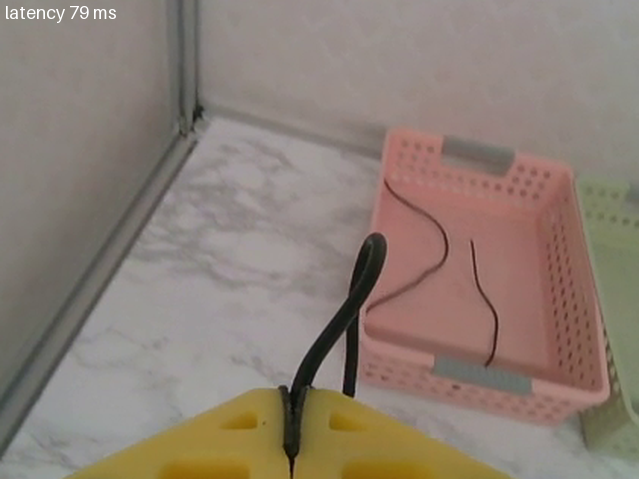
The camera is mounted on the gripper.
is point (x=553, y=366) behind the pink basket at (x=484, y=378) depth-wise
yes
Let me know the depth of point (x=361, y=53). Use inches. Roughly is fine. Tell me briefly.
Point (x=361, y=53) lies at roughly 27 inches from the camera.
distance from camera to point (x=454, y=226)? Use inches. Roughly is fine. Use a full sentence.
The distance between the camera and point (x=454, y=226) comes out to 27 inches.
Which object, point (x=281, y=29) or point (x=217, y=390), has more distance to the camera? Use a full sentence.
Of point (x=281, y=29) and point (x=217, y=390), the camera is farther from point (x=281, y=29).
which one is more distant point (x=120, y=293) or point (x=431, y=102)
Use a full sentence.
Of point (x=120, y=293) and point (x=431, y=102), the one sitting further away is point (x=431, y=102).
